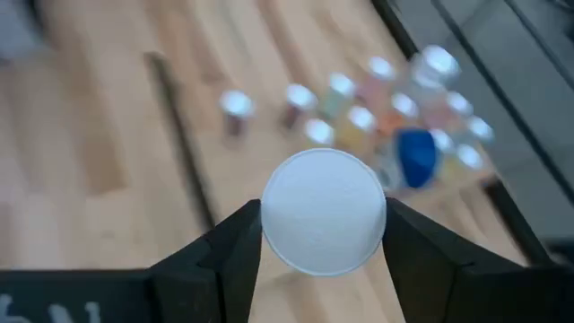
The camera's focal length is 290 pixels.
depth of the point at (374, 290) Around 14.7in.
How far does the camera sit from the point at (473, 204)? The camera is 16.0in from the point at (473, 204).
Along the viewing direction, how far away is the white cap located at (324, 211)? Roughly 3.9in.
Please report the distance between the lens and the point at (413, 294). Around 3.1in.
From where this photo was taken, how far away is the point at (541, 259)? It's about 16.6in away.
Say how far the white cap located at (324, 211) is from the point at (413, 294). My estimate is 1.4in.
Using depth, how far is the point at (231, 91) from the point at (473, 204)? I'd say 15.5in.
